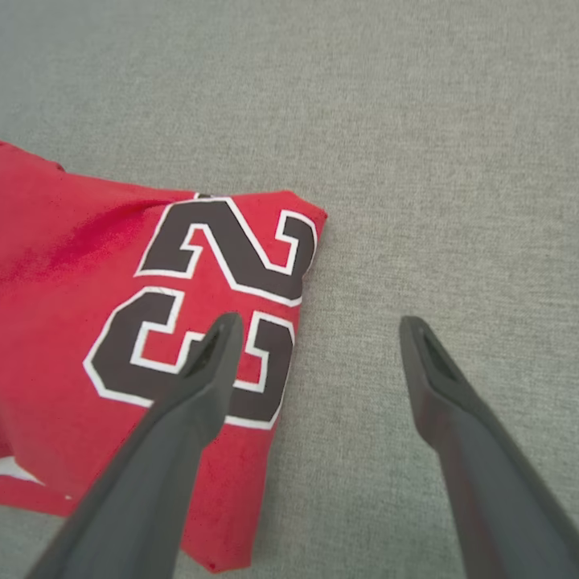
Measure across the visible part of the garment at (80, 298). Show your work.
Physical span ≈ 15.9 cm
Endpoints: (34, 509), (107, 181)
Span in the image = √((107 − 34)² + (509 − 181)²) = 336 px
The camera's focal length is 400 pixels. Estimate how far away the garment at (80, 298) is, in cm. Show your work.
Depth = focal length × physical span / span in the image = 400 × 15.9 / 336 = 18.9 cm
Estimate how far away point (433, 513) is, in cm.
15.0
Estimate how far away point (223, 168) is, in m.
0.218
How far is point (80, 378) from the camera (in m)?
0.147
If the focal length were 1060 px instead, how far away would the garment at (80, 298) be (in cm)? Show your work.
Depth = focal length × physical span / span in the image = 1060 × 15.9 / 336 = 50.2 cm
